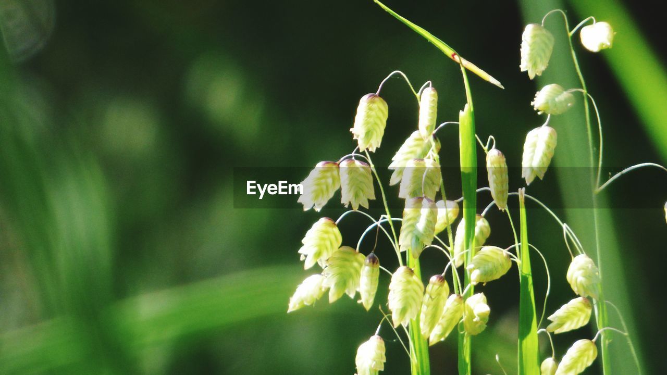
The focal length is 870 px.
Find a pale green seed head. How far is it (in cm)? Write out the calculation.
Pixel: (405, 296)
Opposite edges: (403, 324), (407, 267)
Size in pixels = √((407 - 403)² + (324 - 267)²) = 57 px
Actual size ≈ 1.4 cm
Depth = focal length × actual size / size in pixels = 870 × 1.4 / 57 = 21.4 cm
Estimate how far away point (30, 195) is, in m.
0.164
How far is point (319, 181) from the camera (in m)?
0.213
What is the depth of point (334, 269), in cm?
21.5
